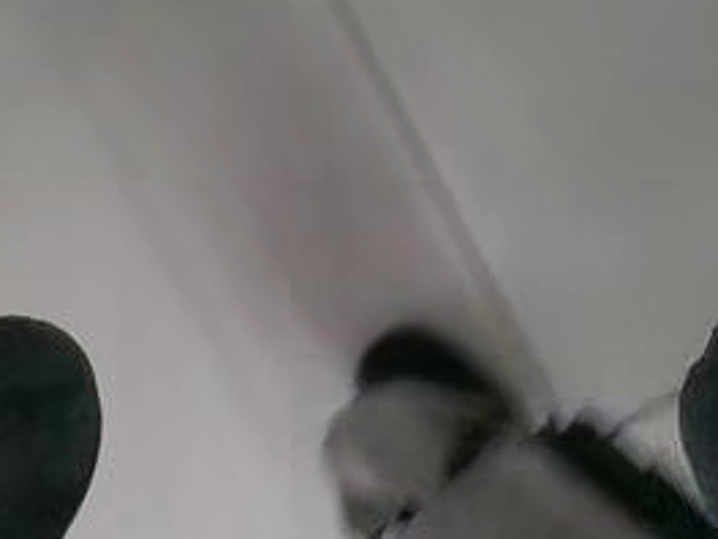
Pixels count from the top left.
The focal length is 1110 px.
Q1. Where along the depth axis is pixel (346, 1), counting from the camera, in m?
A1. approx. 0.625 m

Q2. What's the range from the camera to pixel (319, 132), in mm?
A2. approx. 626 mm

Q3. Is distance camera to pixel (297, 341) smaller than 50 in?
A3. yes

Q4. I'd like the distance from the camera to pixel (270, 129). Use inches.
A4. approx. 24.7 in

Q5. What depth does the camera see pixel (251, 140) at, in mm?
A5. approx. 627 mm

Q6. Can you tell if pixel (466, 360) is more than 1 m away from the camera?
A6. no

